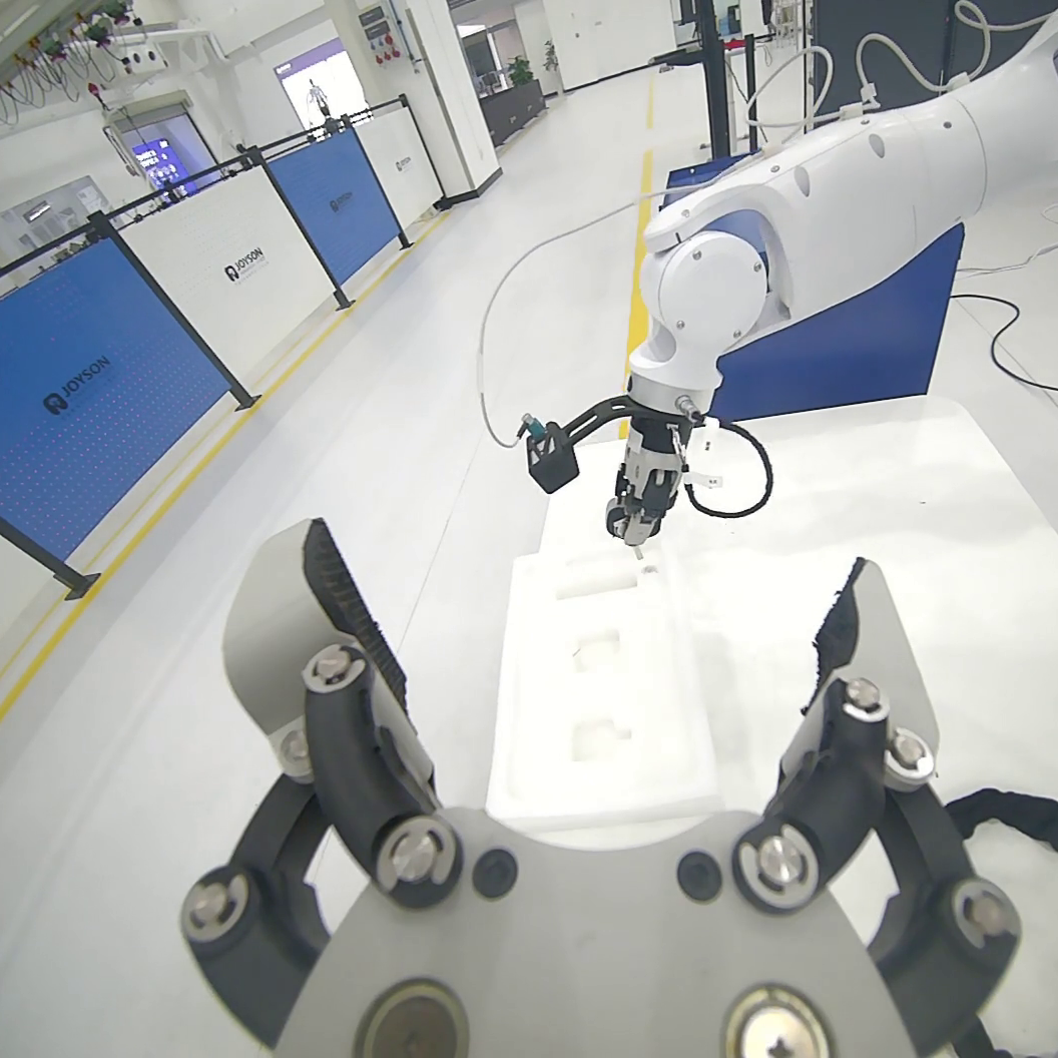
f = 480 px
Looking at the picture, what's the actual width of the white foam block?
Answer: 19.3 cm
please estimate depth for the white foam block
Answer: 44.8 cm
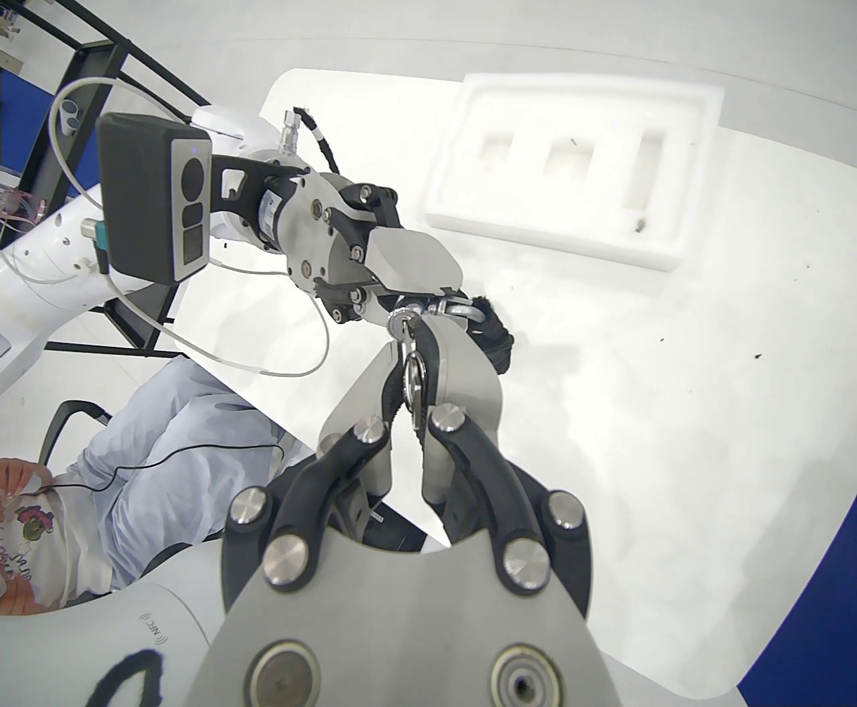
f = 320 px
please estimate depth for the white foam block
Answer: 37.1 cm
